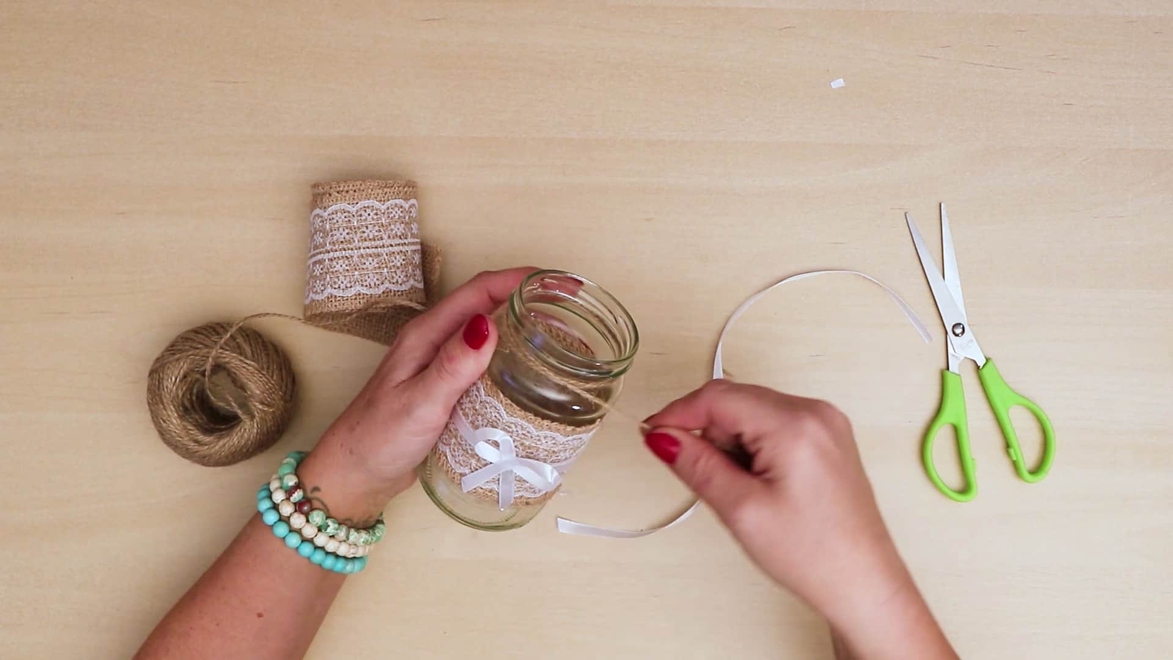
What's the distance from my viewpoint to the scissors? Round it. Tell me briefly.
The scene depth at the scissors is 23 inches.
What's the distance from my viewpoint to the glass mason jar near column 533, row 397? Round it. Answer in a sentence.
The scene depth at the glass mason jar near column 533, row 397 is 18 inches.
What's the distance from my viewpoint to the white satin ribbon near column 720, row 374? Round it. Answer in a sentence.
The scene depth at the white satin ribbon near column 720, row 374 is 23 inches.
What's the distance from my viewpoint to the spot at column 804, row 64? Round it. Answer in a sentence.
The scene depth at the spot at column 804, row 64 is 24 inches.
